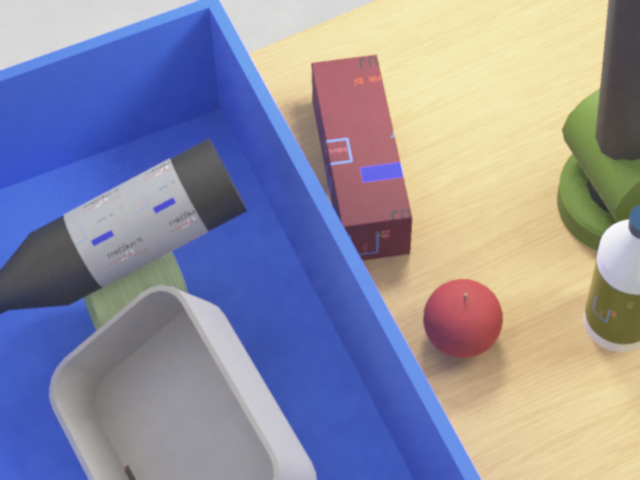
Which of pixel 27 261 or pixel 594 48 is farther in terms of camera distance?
pixel 594 48

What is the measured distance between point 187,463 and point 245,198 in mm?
318

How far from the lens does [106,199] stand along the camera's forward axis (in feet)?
5.142

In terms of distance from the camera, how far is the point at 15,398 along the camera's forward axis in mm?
1655

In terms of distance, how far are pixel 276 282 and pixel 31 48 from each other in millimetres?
1161

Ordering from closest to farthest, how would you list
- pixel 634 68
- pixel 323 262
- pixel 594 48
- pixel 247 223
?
1. pixel 634 68
2. pixel 323 262
3. pixel 247 223
4. pixel 594 48

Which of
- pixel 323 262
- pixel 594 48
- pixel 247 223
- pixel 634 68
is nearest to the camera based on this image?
pixel 634 68

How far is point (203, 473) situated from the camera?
61.71 inches

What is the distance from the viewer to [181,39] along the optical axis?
1.715m

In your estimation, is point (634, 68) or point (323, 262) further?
point (323, 262)

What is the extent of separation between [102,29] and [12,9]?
154 millimetres

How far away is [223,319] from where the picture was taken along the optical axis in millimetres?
1591

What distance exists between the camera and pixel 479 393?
1.654 meters

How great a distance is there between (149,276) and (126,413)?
0.130 meters

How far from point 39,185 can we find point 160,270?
0.719 feet

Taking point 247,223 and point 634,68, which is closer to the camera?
point 634,68

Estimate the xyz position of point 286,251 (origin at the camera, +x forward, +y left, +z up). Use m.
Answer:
(1.739, 0.034, -0.012)

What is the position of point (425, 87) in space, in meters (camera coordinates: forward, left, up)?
(1.850, -0.113, 0.163)

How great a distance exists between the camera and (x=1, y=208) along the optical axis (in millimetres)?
1771

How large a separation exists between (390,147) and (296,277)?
0.160 m

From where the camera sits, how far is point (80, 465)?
5.304ft

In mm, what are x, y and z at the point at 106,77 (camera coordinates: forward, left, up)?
(1712, 211, 161)

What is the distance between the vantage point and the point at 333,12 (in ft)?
9.115
